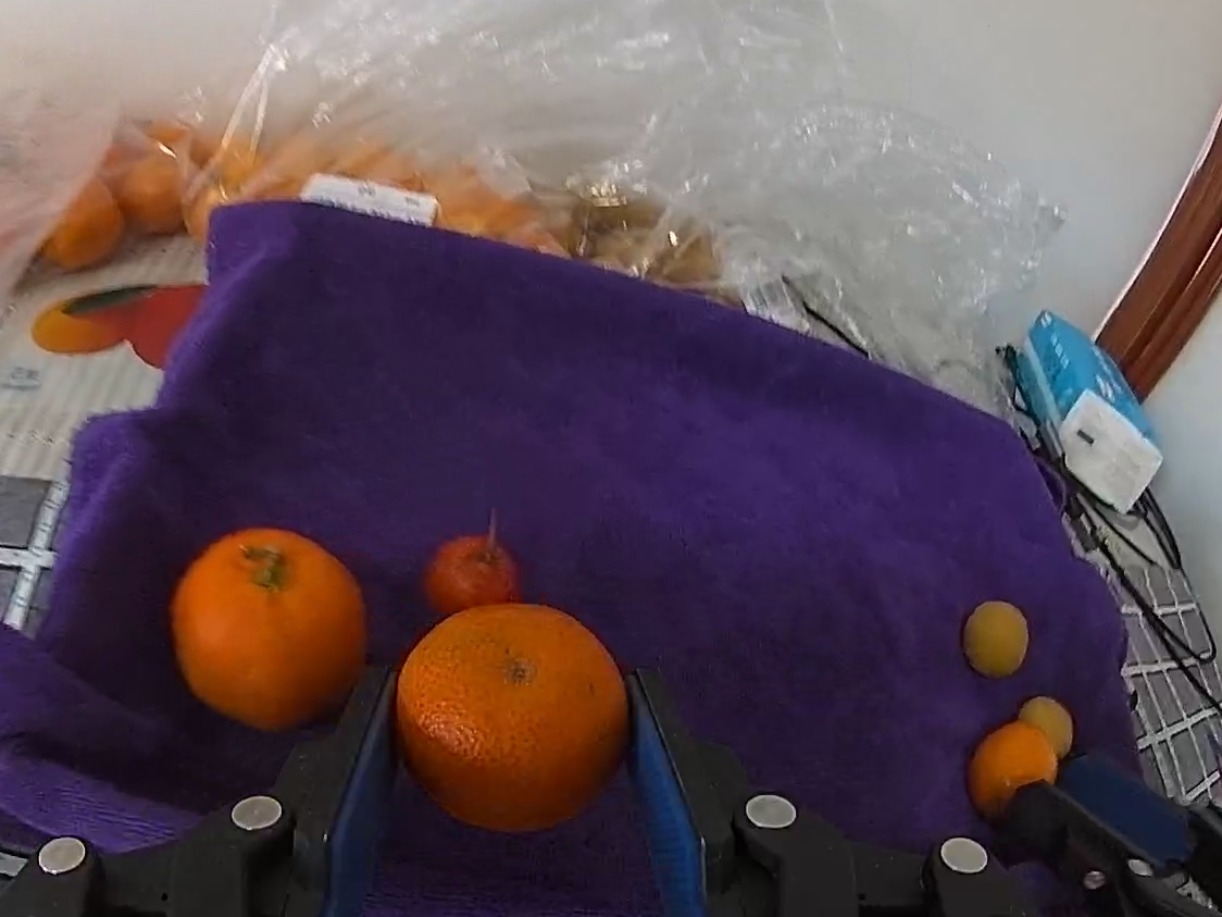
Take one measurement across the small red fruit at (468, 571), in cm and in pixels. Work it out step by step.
Actual size ~ 2.2 cm
Endpoints: (424, 590), (510, 555)
Size in pixels = sqrt((510 - 424)**2 + (590 - 555)**2) = 93 px
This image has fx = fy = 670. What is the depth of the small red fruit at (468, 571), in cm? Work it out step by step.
Depth = focal length * actual size / size in pixels = 670 * 2.2 / 93 = 15.8 cm
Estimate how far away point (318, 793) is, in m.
0.079
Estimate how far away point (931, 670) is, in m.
0.192
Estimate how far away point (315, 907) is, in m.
0.064
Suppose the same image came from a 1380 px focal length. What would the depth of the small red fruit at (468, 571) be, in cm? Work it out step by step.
Depth = focal length * actual size / size in pixels = 1380 * 2.2 / 93 = 32.6 cm
